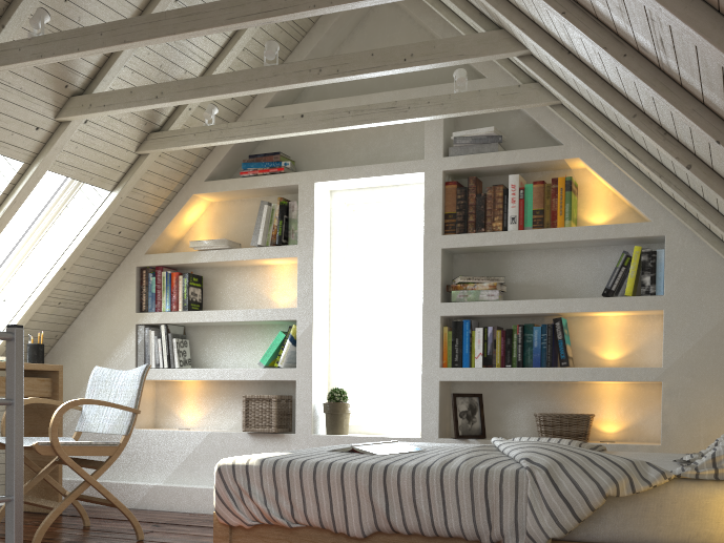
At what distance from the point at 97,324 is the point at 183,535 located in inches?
68.1

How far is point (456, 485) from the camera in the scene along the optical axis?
101 inches

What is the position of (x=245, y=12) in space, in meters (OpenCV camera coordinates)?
(-0.39, -0.84, 3.19)

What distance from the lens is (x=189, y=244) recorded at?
5.46m

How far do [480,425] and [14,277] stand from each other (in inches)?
104

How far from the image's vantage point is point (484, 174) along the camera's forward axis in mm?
4797

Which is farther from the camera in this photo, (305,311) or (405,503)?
(305,311)

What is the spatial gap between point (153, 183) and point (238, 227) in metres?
0.55

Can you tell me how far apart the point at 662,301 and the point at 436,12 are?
1640 millimetres

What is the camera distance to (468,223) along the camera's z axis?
466 cm

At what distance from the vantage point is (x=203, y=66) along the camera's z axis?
4.70m

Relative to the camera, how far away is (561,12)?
2.21m

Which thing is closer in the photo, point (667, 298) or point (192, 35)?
point (192, 35)

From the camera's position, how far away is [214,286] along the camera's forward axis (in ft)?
17.6

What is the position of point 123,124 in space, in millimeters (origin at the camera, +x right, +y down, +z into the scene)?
(-1153, -700, 4578)

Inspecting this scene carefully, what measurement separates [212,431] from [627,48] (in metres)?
3.52

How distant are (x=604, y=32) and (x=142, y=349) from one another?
12.2 feet

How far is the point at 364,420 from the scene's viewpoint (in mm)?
5001

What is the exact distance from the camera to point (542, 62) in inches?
136

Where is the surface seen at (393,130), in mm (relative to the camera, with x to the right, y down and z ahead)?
(161, -727, 5063)

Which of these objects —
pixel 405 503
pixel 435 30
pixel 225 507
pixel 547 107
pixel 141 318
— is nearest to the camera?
pixel 405 503

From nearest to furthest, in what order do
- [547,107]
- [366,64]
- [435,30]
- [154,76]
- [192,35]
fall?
1. [192,35]
2. [366,64]
3. [547,107]
4. [154,76]
5. [435,30]

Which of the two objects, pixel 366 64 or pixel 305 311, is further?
pixel 305 311
